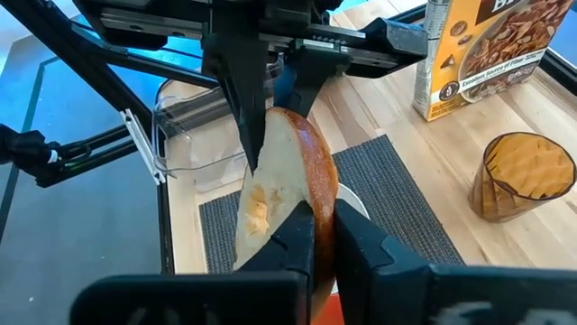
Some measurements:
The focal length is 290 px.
The spot at (517, 143) or the spot at (14, 149): which one is farther away from the camera?
The spot at (14, 149).
Does the spot at (352, 134) sit beyond the 800 millimeters mark from the camera? (Y/N)
N.
Based on this photo, what's the distance between the spot at (150, 160) and the spot at (517, 143)? Report lengths in mm.
595 millimeters.
How far is it from the spot at (136, 97) over to the spot at (77, 167)? Report lengths in mm.
243 millimeters.
Find the distance between the spot at (352, 134) and the spot at (222, 133). Report lengths in mm.
267 millimeters.
What's the distance to the spot at (77, 167) from the camera position? Report lengths in mm.
639 millimeters.
distance from camera to the spot at (222, 133)? Report lengths in mm.
612 millimeters.
